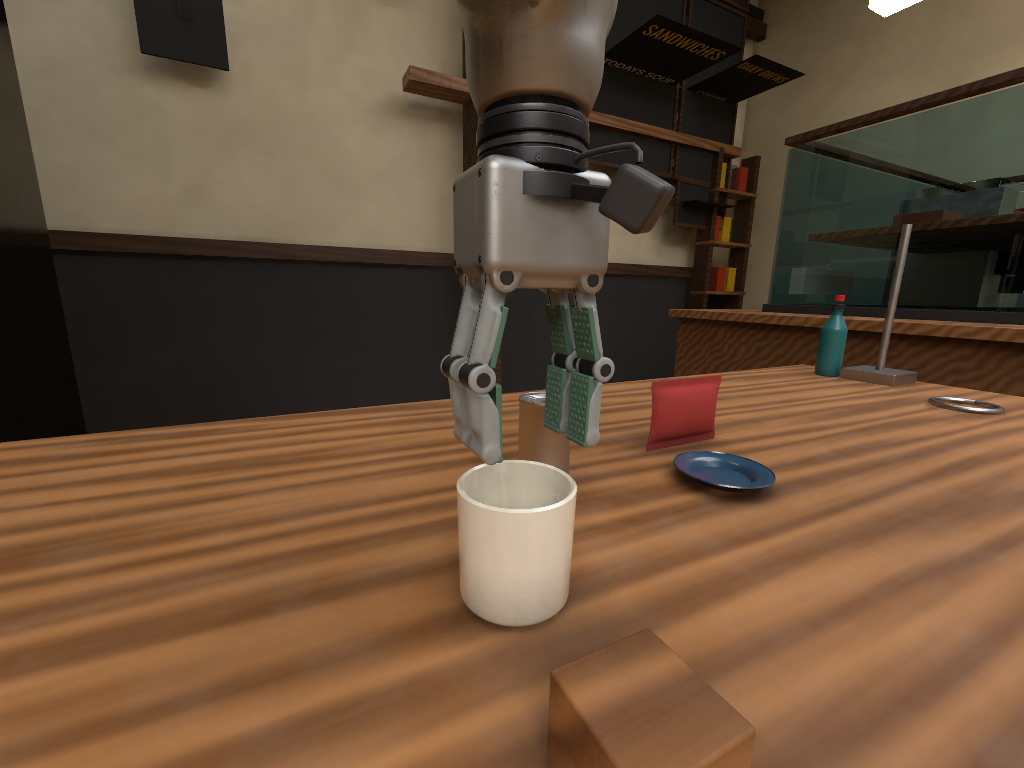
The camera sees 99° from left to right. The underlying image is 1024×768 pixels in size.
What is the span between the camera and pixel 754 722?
0.226 metres

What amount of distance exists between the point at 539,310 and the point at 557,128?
3674 millimetres

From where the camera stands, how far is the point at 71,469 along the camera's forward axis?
0.518m

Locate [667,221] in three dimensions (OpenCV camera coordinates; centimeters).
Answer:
(156.9, -164.0, 438.6)

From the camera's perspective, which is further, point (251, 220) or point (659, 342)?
point (659, 342)

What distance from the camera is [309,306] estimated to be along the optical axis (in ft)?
9.906

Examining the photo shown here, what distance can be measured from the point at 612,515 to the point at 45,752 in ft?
1.300

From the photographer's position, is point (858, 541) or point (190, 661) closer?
point (190, 661)

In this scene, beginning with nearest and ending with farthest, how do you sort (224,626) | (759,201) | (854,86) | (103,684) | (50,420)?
(103,684) → (224,626) → (50,420) → (854,86) → (759,201)

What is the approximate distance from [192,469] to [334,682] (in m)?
0.405

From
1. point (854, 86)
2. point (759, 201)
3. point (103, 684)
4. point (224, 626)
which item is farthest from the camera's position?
point (759, 201)

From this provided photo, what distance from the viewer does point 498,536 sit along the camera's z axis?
270mm

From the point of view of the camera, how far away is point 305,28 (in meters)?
2.758

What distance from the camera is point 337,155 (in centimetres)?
297.2

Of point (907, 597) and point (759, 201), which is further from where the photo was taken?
point (759, 201)

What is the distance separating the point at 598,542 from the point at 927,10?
5118mm

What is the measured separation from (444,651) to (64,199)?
136.63 inches

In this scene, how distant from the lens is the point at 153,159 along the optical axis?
8.376 ft

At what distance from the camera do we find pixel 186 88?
255.8 cm

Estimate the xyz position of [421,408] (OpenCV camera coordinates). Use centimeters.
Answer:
(-16.9, 4.6, 81.4)

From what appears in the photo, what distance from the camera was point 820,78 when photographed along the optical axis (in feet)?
12.895

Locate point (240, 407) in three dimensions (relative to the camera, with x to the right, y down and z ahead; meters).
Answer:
(-1.842, 0.159, 2.948)

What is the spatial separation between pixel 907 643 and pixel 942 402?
0.880m
